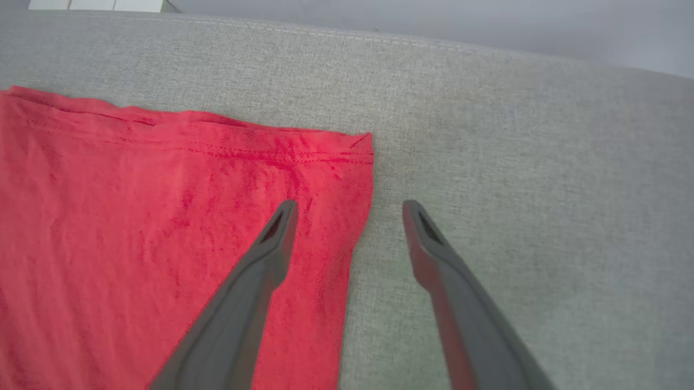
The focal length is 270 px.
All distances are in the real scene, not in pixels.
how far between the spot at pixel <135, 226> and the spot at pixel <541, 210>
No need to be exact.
10in.
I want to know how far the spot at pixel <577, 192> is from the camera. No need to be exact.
6in.
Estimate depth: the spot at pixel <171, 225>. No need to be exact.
6in.
